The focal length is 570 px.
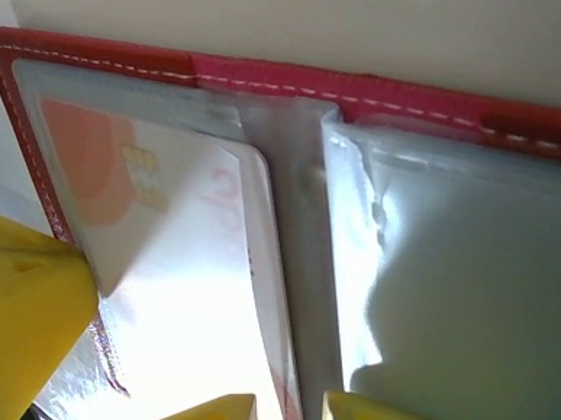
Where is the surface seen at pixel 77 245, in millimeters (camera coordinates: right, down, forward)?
(-46, 8, 129)

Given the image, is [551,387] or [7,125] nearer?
[551,387]

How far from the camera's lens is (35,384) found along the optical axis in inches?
4.65

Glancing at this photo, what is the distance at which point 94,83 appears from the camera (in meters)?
0.094

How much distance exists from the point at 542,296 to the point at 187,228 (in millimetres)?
56

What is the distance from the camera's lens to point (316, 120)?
69 millimetres

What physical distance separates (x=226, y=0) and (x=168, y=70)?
0.051 ft

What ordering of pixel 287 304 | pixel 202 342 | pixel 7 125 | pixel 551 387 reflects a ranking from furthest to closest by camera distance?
pixel 7 125, pixel 202 342, pixel 287 304, pixel 551 387

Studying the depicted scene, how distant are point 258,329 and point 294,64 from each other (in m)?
0.046

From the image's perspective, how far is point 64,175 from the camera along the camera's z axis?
0.116 metres

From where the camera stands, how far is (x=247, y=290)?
93 mm

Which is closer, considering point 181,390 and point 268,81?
point 268,81

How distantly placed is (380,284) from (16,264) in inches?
3.24

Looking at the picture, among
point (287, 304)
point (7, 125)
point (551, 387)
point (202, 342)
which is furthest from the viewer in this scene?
point (7, 125)

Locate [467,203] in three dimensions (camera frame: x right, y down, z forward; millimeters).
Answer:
(20, -1, 60)

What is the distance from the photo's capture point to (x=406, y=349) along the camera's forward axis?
76mm

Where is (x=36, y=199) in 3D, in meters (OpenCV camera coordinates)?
(-0.062, -0.003, 0.145)

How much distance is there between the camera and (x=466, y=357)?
0.070 m

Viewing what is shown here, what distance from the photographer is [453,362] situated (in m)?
0.072

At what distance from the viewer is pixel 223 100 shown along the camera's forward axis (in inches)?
3.05

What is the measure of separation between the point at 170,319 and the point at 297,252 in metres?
0.043

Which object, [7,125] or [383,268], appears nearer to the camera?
[383,268]

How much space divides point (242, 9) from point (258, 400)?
0.232ft
